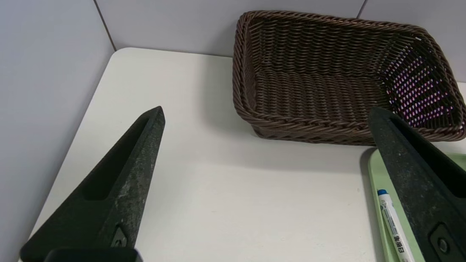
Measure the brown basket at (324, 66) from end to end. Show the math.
Actual span ≈ 29.9 cm
Endpoints: (233, 71), (458, 91)
Span in pixels = √((458 − 233)² + (91 − 71)²) = 226 px
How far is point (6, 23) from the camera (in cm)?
27.2
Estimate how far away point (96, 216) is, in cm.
6.6
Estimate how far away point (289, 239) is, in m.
0.340
